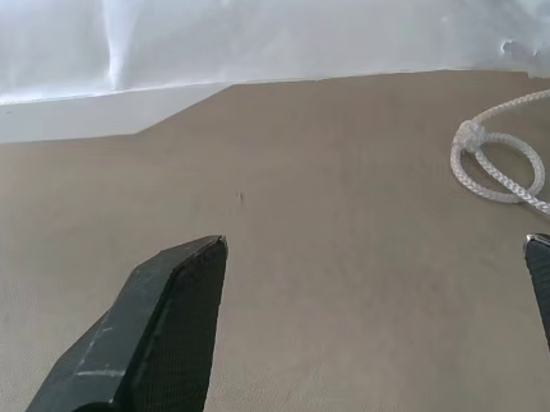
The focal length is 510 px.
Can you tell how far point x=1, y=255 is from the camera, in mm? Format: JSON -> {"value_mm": 149}
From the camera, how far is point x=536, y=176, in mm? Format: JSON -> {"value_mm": 150}
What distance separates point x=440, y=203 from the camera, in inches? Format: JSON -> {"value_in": 6.2}
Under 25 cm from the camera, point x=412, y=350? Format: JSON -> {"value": true}
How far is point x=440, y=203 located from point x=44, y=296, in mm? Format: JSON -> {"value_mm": 119}
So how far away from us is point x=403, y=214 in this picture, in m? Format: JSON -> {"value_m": 0.155}
